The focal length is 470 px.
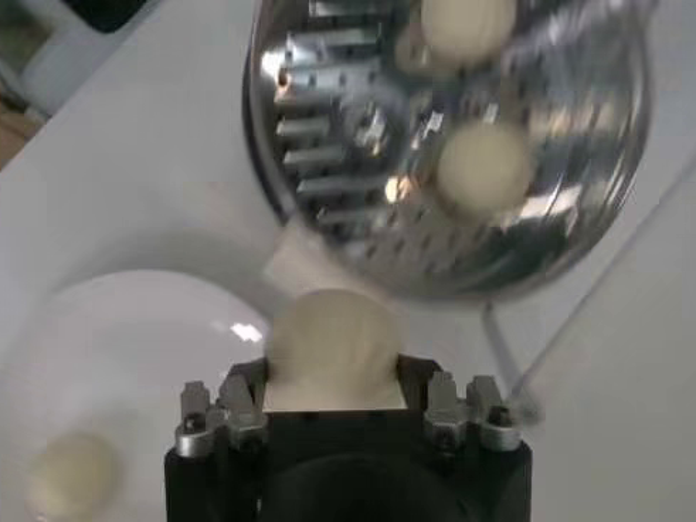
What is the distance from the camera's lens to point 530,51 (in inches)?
16.12

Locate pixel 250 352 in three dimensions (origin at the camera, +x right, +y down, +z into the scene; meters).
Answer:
(-0.106, 0.099, 0.499)

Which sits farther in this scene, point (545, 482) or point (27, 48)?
point (27, 48)

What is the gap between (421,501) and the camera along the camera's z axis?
126mm

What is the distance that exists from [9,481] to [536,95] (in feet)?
2.03

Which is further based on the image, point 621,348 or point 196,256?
point 621,348

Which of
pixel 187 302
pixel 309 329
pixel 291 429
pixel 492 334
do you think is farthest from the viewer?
pixel 492 334

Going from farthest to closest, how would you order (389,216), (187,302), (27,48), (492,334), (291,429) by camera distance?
(27,48), (492,334), (187,302), (389,216), (291,429)

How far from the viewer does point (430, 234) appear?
39.5 cm

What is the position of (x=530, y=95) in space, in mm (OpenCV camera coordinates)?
(156, -142, 411)

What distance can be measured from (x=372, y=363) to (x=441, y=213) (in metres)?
0.20

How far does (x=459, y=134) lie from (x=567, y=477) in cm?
47.5

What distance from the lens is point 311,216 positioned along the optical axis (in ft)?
1.21

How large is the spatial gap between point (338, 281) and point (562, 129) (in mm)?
248

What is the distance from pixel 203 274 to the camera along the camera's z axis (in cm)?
49.4

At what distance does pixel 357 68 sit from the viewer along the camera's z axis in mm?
374

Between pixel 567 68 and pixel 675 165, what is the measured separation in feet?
1.06

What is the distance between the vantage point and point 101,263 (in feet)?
1.54

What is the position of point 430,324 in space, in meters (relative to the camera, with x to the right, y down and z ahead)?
(0.097, 0.075, 0.562)

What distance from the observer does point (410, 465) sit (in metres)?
0.14

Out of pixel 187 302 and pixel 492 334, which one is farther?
pixel 492 334

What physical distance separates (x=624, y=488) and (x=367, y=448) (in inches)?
25.27

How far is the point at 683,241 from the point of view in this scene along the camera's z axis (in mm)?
631
